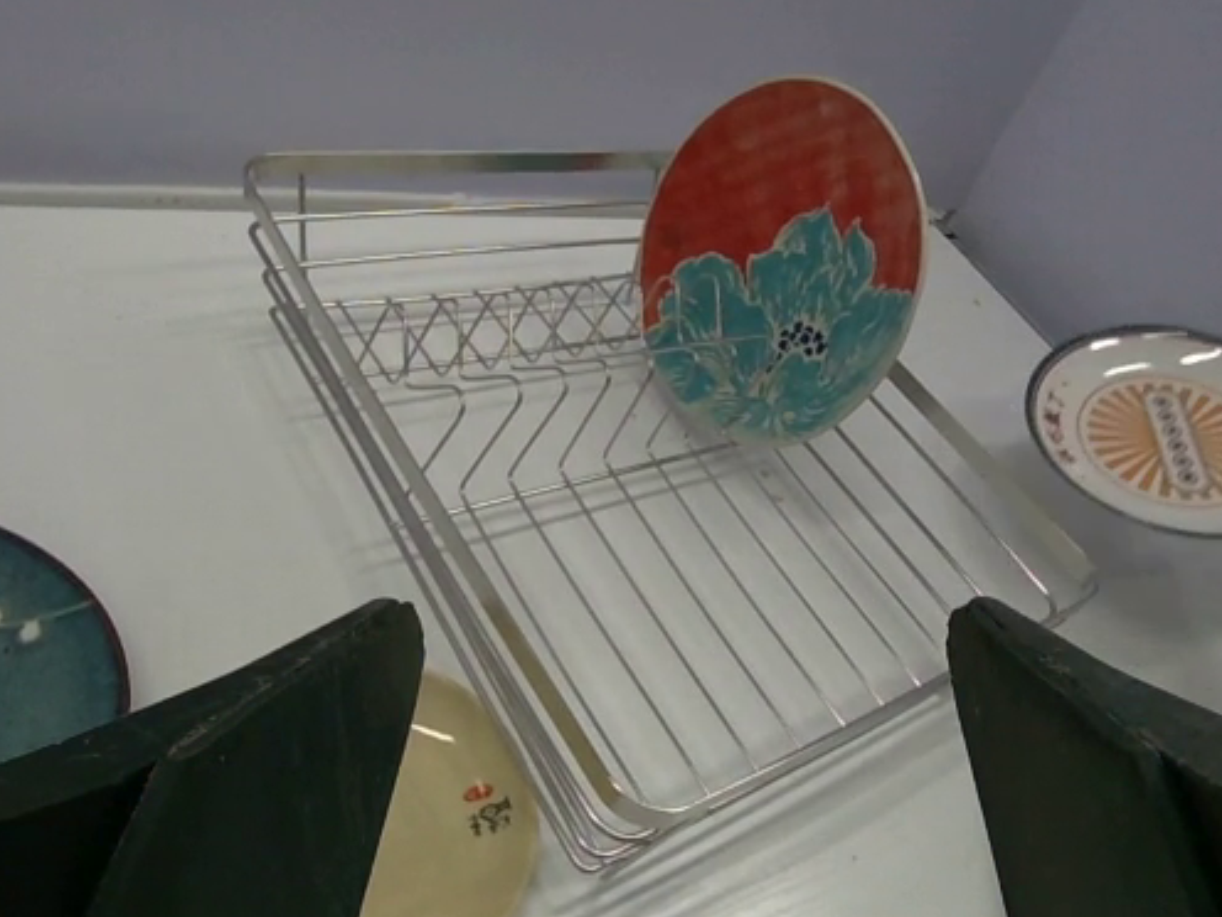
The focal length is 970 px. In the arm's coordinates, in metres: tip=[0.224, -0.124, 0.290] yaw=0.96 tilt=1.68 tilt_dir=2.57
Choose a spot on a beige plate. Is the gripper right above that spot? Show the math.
Beige plate: at (459, 841)
Where the gripper would land: below the picture
Offset right in the picture ≈ -0.008 m
Offset up in the picture ≈ 0.093 m
Picture right, in the arm's axes = (cos(yaw), sin(yaw)) = (cos(0.96), sin(0.96)) = (0.574, 0.819)
Picture up, in the arm's axes = (-sin(yaw), cos(yaw)) = (-0.819, 0.574)
Move = offset right * picture right + offset up * picture up = -0.008 * (0.574, 0.819) + 0.093 * (-0.819, 0.574) = (-0.081, 0.047) m
New position = tip + move = (0.224, -0.124) + (-0.081, 0.047) = (0.143, -0.077) m
Distance to move = sqrt((-0.081)^2 + 0.047^2) = 0.094 m
Lined up (within 0.02 m)? 0.094 >= 0.02, so no
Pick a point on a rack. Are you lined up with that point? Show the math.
Rack: at (683, 612)
Where the gripper would land: below the picture
Offset right in the picture ≈ 0.087 m
Offset up in the picture ≈ 0.242 m
Picture right, in the arm's axes = (cos(yaw), sin(yaw)) = (cos(0.96), sin(0.96)) = (0.574, 0.819)
Picture up, in the arm's axes = (-sin(yaw), cos(yaw)) = (-0.819, 0.574)
Move = offset right * picture right + offset up * picture up = 0.087 * (0.574, 0.819) + 0.242 * (-0.819, 0.574) = (-0.148, 0.210) m
New position = tip + move = (0.224, -0.124) + (-0.148, 0.210) = (0.076, 0.086) m
Distance to move = sqrt((-0.148)^2 + 0.210^2) = 0.257 m
Lined up (within 0.02 m)? 0.257 >= 0.02, so no
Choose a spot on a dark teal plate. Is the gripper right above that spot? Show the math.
Dark teal plate: at (28, 669)
Where the gripper would land: below the picture
Offset right in the picture ≈ -0.185 m
Offset up in the picture ≈ 0.127 m
Picture right, in the arm's axes = (cos(yaw), sin(yaw)) = (cos(0.96), sin(0.96)) = (0.574, 0.819)
Picture up, in the arm's axes = (-sin(yaw), cos(yaw)) = (-0.819, 0.574)
Move = offset right * picture right + offset up * picture up = -0.185 * (0.574, 0.819) + 0.127 * (-0.819, 0.574) = (-0.210, -0.079) m
New position = tip + move = (0.224, -0.124) + (-0.210, -0.079) = (0.014, -0.203) m
Distance to move = sqrt((-0.210)^2 + (-0.079)^2) = 0.224 m
Lined up (within 0.02 m)? 0.224 >= 0.02, so no
